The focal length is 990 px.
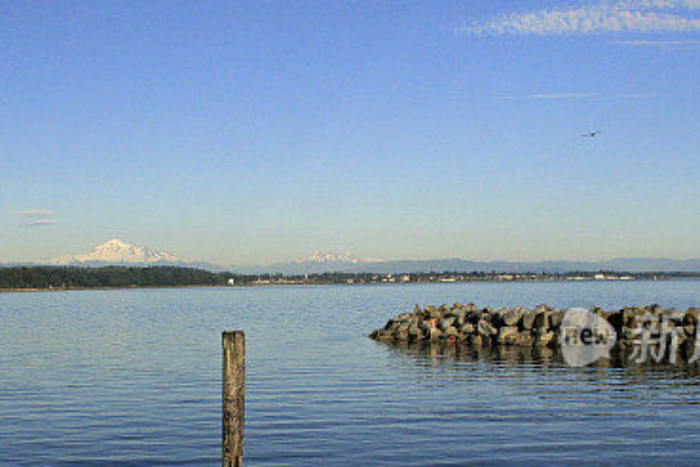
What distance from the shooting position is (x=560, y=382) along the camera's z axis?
35609 millimetres

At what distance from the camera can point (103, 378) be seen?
38006 millimetres

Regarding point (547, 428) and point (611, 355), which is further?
point (611, 355)

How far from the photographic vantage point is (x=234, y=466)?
46.9ft

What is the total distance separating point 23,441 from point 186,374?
16.8m

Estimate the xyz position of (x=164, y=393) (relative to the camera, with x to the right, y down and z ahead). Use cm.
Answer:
(-631, 546, 3279)

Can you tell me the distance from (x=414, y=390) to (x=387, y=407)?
4.53 meters

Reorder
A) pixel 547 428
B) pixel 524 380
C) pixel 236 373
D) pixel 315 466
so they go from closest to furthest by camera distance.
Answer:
pixel 236 373 < pixel 315 466 < pixel 547 428 < pixel 524 380

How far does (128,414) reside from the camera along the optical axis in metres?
27.6

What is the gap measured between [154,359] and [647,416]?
2675 centimetres

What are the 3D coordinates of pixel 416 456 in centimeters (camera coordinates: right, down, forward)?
(142, 480, 2112)

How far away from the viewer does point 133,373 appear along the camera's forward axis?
40.4 meters

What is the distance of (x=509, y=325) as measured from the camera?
173 ft

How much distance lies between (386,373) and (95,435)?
1793 cm

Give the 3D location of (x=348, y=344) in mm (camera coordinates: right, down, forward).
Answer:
(-141, 6477, 57196)

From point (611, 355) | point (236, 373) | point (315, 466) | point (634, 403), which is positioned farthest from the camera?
point (611, 355)

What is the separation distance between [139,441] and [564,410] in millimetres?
12201

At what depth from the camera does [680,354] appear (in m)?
46.8

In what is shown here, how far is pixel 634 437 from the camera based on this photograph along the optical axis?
23.8m

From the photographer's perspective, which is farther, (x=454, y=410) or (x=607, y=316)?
(x=607, y=316)

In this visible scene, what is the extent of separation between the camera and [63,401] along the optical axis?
30547 mm

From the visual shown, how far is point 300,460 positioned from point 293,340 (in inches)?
1615

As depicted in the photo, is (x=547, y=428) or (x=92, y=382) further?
(x=92, y=382)
